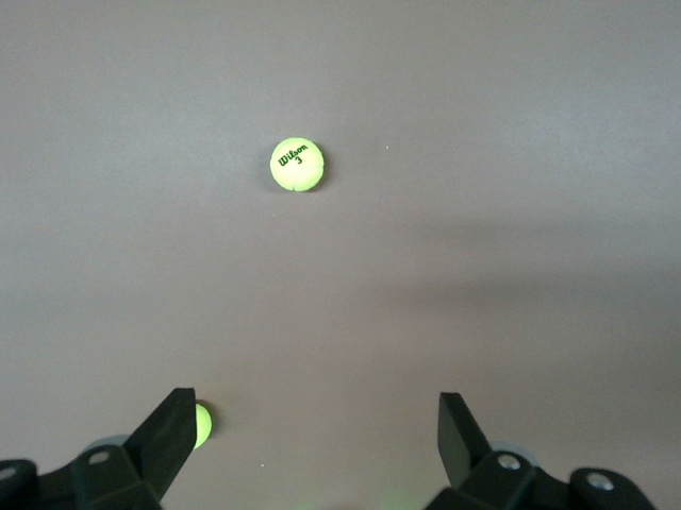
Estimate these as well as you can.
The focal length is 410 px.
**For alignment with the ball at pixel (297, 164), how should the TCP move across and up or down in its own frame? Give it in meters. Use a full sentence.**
To center the ball at pixel (297, 164) on the tool axis, the gripper moves 0.048 m left and 0.149 m up.

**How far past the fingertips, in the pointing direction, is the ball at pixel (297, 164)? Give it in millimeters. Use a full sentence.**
Projected onto the approach axis, the distance from the fingertips to the ball at pixel (297, 164) comes to 359 mm.

